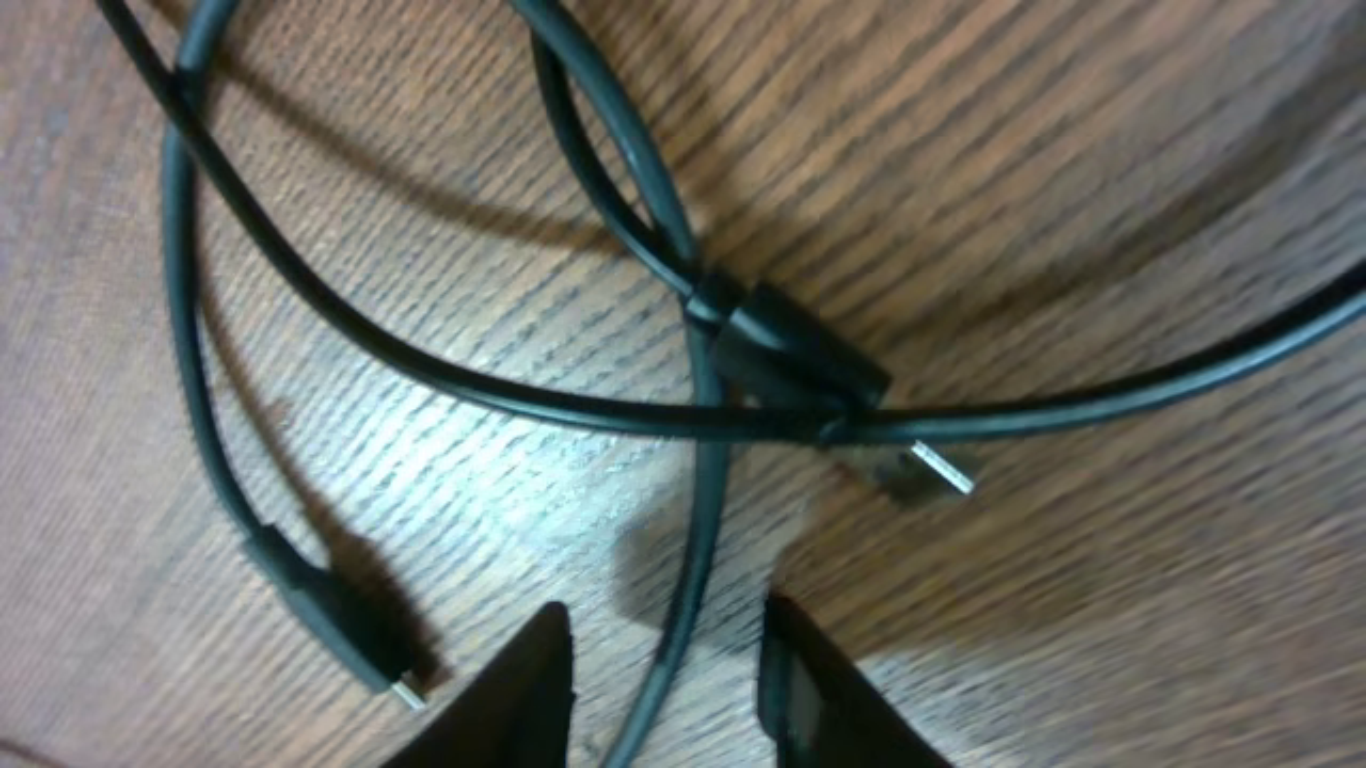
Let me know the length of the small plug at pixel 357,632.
4.0 cm.

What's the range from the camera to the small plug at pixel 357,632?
11.6 cm.

